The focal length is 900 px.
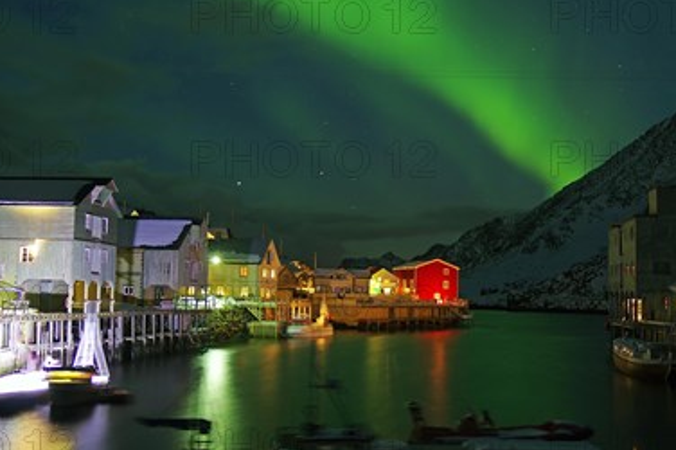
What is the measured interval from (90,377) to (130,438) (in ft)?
33.7

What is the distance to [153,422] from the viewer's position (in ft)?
85.2

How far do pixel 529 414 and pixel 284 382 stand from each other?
21195mm

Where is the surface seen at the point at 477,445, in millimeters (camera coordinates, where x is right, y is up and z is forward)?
(5111, -8066, 32865)

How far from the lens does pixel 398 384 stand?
2732 inches

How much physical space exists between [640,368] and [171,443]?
3946 cm

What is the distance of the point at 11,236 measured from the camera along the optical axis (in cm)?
7317

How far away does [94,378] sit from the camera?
170 feet

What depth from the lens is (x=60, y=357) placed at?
68.9 meters

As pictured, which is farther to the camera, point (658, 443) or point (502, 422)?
point (502, 422)

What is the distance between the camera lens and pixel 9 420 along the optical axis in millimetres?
45125

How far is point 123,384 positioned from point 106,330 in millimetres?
18964

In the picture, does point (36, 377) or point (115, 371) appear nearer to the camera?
point (36, 377)

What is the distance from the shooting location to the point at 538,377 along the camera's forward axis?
77.0 metres

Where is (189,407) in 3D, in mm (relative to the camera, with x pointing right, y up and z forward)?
(-8636, -10638, 52844)

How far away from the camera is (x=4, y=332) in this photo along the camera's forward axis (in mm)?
64968

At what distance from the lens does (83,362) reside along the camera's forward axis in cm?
5578

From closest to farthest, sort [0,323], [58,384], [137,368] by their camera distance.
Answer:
1. [58,384]
2. [0,323]
3. [137,368]

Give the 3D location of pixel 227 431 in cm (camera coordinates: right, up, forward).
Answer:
(-550, -1026, 4514)

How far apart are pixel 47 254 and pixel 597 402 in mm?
43910

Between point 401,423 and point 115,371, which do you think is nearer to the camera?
point 401,423

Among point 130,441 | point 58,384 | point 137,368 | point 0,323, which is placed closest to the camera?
point 130,441

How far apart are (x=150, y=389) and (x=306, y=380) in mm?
13465
